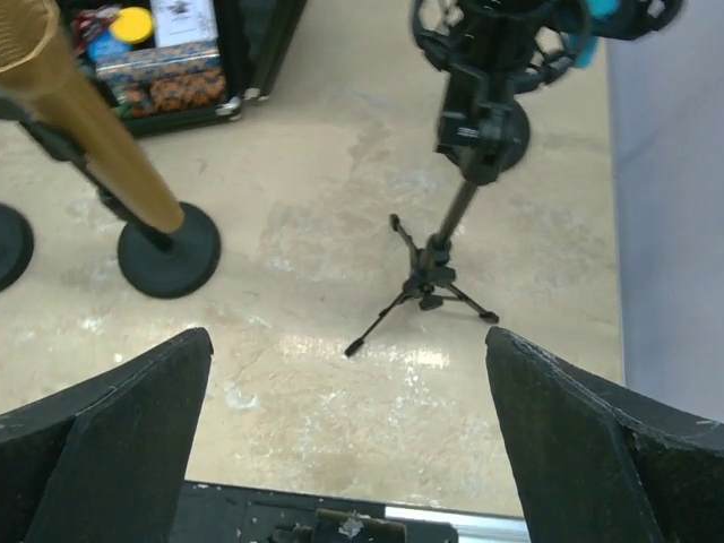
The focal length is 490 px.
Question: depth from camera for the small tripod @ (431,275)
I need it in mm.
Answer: 404 mm

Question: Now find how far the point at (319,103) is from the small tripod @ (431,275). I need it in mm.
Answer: 298 mm

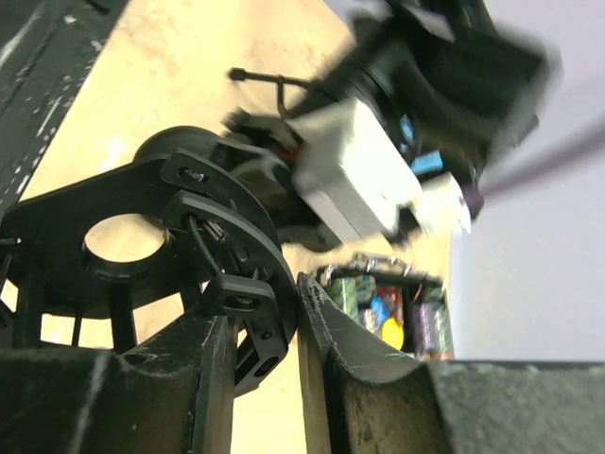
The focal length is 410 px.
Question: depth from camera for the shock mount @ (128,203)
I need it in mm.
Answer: 128 mm

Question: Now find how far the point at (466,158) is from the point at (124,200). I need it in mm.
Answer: 183 mm

